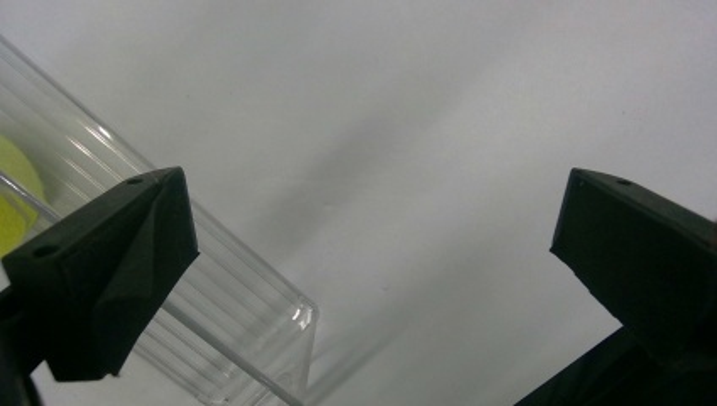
Question: Quick one: how much further out is the point at <156, 384> than the point at <667, 88> (centimetres)?
Answer: Roughly 3.4 centimeters

Question: what depth is the point at <295, 109> at
Use centimetres.
Answer: Roughly 17.9 centimeters

Question: how far away is the point at <34, 39> from the camera in this shot
Use centimetres.
Answer: Roughly 17.0 centimeters

Question: Measure the point at <295, 109> to the point at <176, 100>, straight line. Use centimetres.
Answer: Roughly 5.8 centimeters

